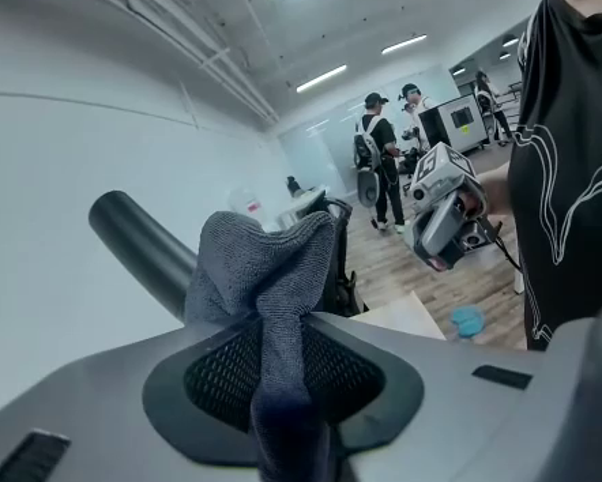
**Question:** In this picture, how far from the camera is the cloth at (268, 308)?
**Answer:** 101 mm.

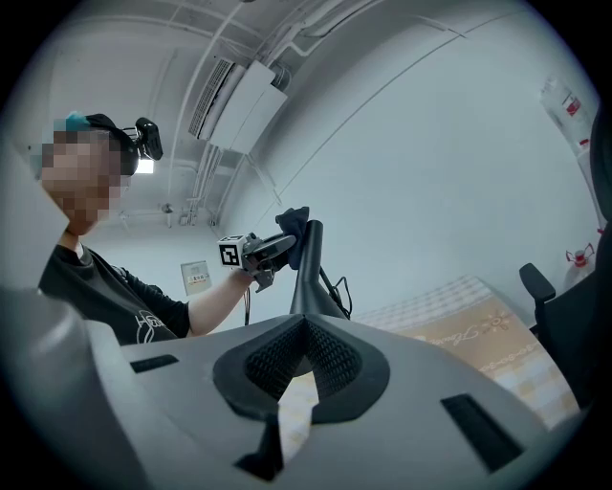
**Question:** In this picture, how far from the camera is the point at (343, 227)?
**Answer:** 1120 mm.

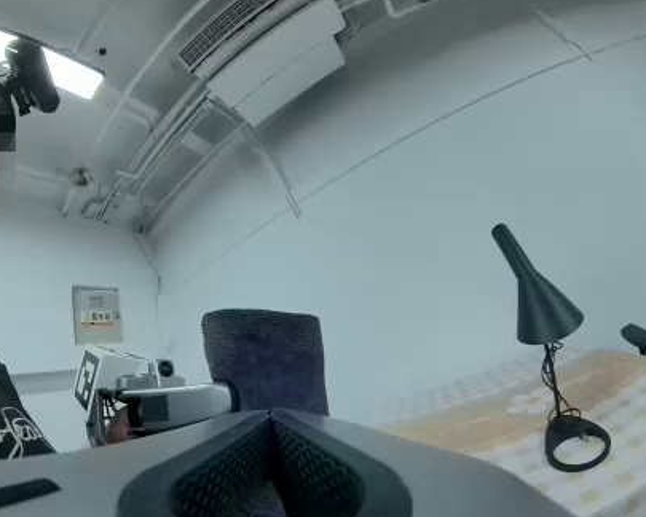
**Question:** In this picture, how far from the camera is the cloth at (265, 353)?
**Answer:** 146 mm.

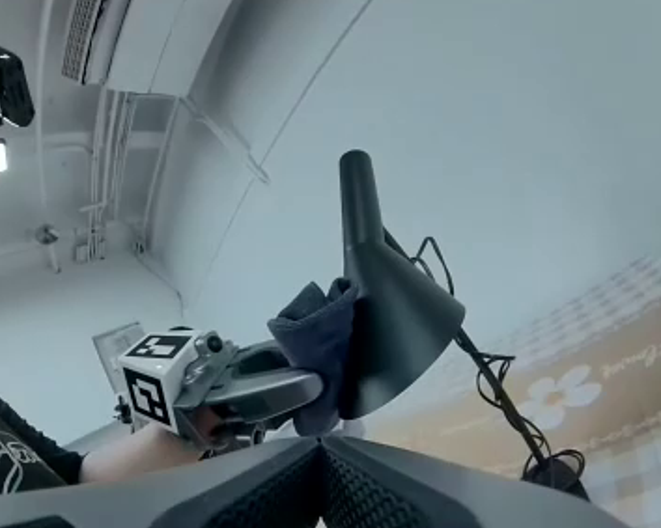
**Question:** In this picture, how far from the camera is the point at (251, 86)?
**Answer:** 1582 mm.

